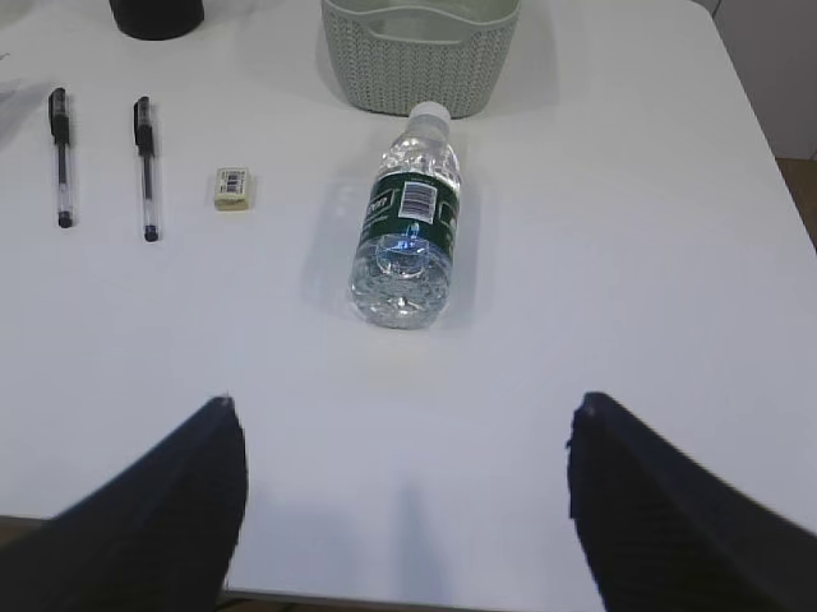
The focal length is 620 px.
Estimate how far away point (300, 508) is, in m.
0.323
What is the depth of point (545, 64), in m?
0.574
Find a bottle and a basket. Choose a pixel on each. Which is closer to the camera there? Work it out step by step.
Bottle: pixel (401, 270), depth ≈ 35.6 cm
Basket: pixel (404, 54), depth ≈ 45.9 cm
Compare the depths: 35.6 < 45.9
Answer: bottle
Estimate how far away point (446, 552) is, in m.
0.314
